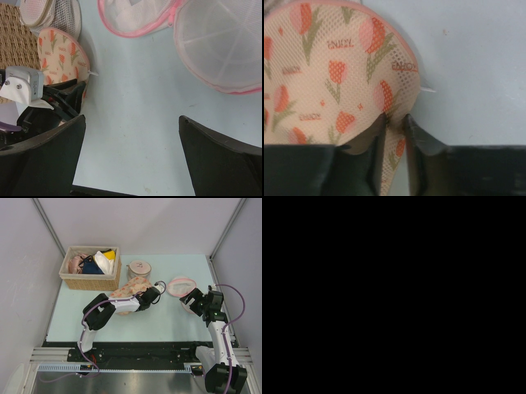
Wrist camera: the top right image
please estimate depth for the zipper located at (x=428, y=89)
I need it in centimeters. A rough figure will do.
Looks like 16 centimeters.

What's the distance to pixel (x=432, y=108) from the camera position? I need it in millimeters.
About 160 millimeters.

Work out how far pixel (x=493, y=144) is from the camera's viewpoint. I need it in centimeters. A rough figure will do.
About 14 centimeters from the camera.

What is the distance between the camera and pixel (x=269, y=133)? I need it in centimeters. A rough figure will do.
The depth is 17 centimeters.

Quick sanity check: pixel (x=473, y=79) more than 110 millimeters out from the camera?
yes

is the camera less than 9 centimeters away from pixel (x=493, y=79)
no

